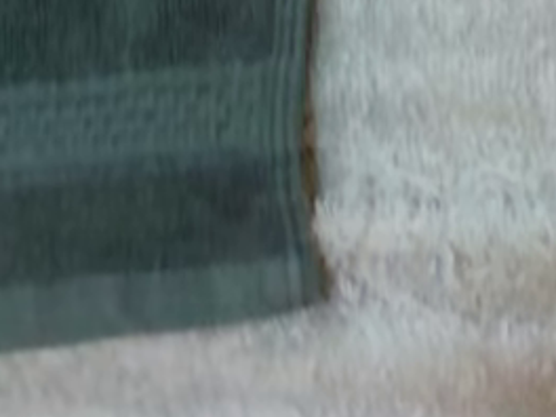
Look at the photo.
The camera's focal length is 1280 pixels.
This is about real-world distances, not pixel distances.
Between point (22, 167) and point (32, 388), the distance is 2.4 inches.
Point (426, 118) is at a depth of 12.9 inches.
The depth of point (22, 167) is 14.2 inches.
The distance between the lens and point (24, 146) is 14.2 inches.
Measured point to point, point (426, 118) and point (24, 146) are 4.5 inches apart.
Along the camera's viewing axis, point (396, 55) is 13.0 inches out.
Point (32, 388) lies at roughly 13.9 inches from the camera.
